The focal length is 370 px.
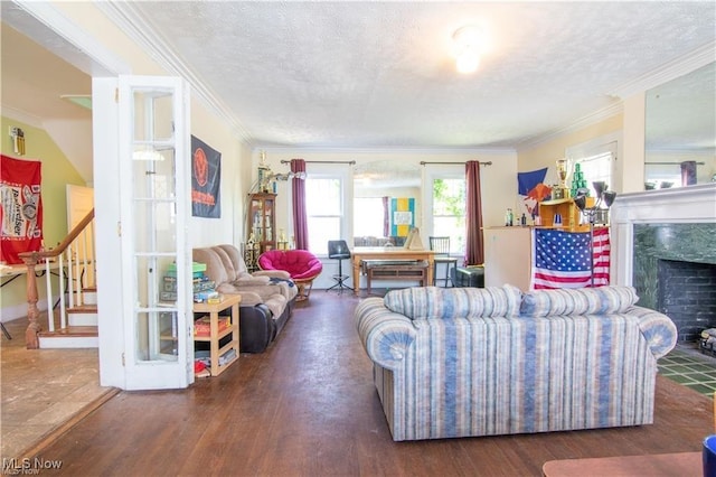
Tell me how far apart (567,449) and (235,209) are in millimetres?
4994

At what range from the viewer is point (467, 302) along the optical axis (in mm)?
1965

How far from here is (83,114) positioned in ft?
14.8

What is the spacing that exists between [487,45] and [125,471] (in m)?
3.53

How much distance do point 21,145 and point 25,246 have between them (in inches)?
47.1

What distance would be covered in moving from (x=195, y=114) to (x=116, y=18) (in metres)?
1.53

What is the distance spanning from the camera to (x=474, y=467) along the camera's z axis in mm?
1732

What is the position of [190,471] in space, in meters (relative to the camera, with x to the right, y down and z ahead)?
(-0.77, 1.08, 1.70)

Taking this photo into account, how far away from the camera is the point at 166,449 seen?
6.17 feet

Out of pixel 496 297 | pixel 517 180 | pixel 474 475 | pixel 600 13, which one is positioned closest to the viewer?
pixel 474 475

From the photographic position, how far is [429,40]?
111 inches

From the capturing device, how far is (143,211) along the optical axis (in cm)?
263

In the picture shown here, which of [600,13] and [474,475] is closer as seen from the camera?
[474,475]

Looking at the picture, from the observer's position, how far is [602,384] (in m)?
2.02

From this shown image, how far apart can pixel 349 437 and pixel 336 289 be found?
4675 millimetres

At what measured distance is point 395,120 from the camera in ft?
16.4

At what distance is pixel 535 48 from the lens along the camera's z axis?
296cm

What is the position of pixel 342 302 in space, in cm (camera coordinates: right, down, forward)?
(-23, 97, 554)

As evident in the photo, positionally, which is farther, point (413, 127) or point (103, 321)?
point (413, 127)

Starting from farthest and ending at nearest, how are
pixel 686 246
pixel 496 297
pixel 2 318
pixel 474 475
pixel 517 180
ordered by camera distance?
pixel 517 180
pixel 2 318
pixel 686 246
pixel 496 297
pixel 474 475

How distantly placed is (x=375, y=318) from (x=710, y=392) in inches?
94.8

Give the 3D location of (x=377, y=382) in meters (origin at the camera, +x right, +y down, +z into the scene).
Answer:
(0.13, 0.96, 2.46)

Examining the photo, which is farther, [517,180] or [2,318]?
[517,180]
